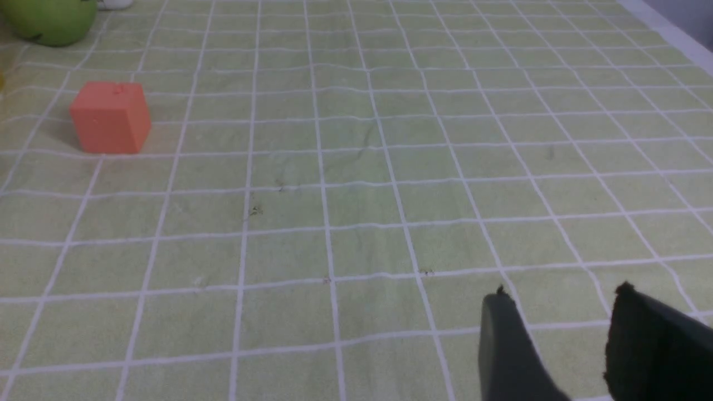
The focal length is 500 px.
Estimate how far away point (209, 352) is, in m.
0.24
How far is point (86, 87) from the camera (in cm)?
33.4
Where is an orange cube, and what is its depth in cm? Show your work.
Location: (111, 116)
Opposite edges: (72, 118), (150, 118)
Apparent span = 150 − 72 = 78 px
Actual span ≈ 5.0 cm
Distance from the camera = focal length × actual span ÷ apparent span = 500 × 5.0 ÷ 78 = 32.1 cm
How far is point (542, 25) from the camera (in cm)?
54.7
